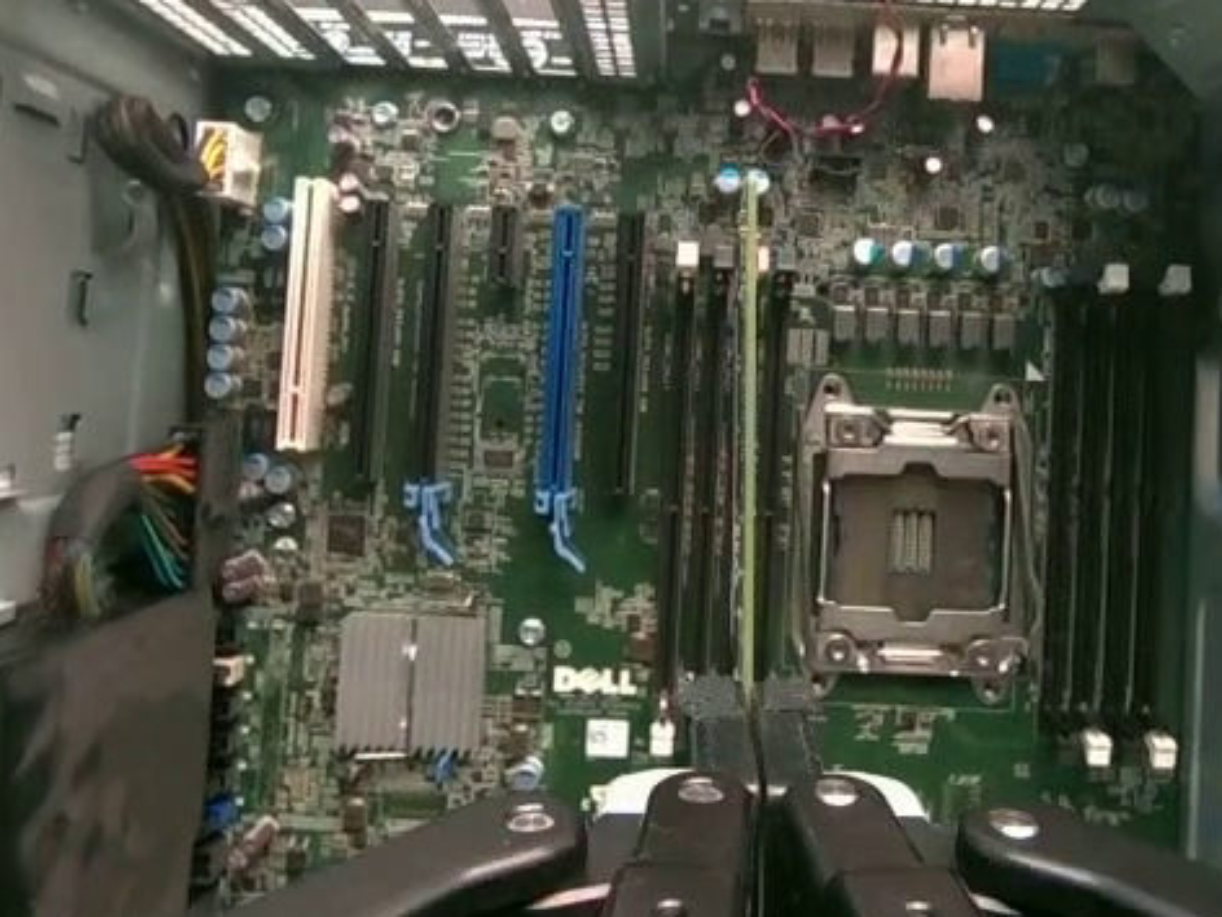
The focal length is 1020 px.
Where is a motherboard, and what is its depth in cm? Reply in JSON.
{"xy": [627, 392], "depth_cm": 32.9}
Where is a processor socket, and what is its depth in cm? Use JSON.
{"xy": [915, 547], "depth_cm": 32.9}
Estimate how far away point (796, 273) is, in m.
0.322
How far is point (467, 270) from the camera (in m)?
0.334
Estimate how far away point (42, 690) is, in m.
0.223
